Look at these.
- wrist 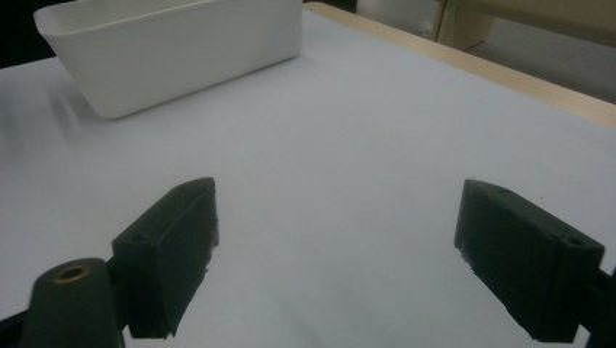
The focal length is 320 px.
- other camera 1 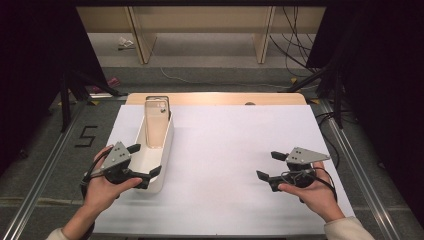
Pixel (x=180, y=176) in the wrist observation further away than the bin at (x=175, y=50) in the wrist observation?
nope

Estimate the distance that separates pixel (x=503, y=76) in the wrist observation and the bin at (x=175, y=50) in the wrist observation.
16.3 inches

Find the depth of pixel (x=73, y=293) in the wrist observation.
2.1 inches

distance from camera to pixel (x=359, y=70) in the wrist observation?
15.9 inches

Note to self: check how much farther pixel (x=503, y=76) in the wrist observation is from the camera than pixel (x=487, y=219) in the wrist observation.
13.5 inches

